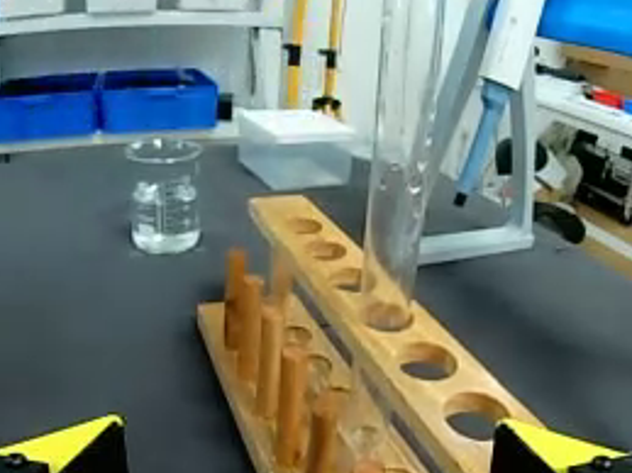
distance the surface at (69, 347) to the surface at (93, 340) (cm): 1.7
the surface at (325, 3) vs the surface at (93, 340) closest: surface at (93, 340)
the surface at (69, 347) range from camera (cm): 29.1
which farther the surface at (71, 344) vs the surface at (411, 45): surface at (71, 344)
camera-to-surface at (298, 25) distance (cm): 171.8
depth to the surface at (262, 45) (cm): 224.8
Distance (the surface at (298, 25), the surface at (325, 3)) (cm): 70.8
